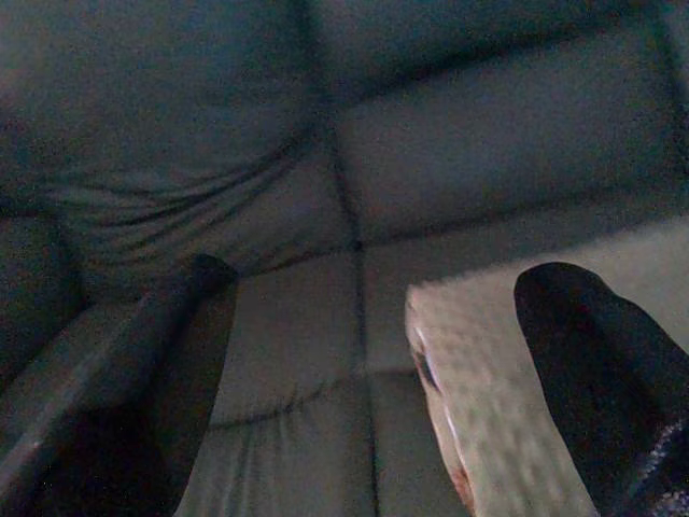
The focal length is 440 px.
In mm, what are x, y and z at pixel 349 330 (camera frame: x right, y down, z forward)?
(2, 95, 575)

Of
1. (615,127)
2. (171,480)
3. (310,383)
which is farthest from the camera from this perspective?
(615,127)

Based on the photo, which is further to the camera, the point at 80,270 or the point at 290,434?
the point at 80,270

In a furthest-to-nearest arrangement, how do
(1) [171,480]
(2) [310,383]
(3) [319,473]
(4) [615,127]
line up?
1. (4) [615,127]
2. (2) [310,383]
3. (3) [319,473]
4. (1) [171,480]

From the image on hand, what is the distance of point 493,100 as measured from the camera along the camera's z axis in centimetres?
67.6

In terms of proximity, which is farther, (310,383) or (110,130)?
(110,130)

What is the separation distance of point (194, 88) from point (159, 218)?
0.699ft

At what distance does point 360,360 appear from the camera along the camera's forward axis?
0.530 metres

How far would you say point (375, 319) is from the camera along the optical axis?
1.907 ft

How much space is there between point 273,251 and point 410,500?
0.459 m

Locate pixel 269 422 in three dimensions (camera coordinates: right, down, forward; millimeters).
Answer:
(-85, 181, 480)

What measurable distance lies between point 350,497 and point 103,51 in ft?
2.155

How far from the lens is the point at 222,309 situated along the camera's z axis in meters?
0.091

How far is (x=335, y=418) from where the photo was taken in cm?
46.1

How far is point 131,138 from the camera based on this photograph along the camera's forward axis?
0.672 m

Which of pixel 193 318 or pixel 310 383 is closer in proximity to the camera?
pixel 193 318

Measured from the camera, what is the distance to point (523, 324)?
4.00 inches

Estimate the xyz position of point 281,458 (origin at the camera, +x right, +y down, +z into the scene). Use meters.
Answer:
(-0.066, 0.200, 0.436)

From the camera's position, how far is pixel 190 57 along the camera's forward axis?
0.631 m

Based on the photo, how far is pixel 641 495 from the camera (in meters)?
0.063

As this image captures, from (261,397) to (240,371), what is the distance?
55 millimetres

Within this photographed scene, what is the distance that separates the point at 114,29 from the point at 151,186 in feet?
0.735

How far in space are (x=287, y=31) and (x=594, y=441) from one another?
0.709 meters
